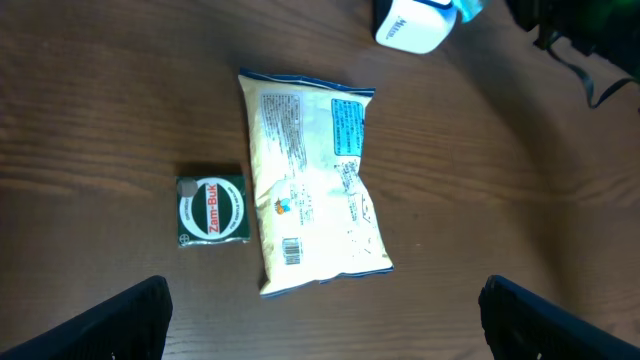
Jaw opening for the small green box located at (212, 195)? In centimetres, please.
6.0 centimetres
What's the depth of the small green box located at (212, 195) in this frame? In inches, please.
11.6 inches
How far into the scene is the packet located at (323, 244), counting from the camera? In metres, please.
0.302 metres
